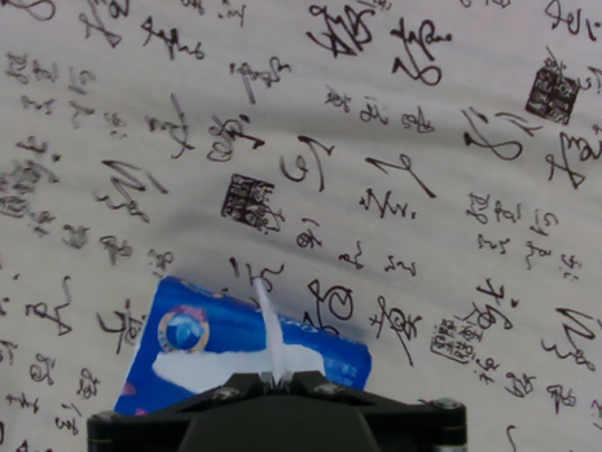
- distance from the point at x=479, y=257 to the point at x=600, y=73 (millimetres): 140
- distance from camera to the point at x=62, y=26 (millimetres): 375
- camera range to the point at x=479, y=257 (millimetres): 390
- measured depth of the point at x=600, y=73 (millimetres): 386
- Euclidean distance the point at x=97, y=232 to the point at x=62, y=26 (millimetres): 134
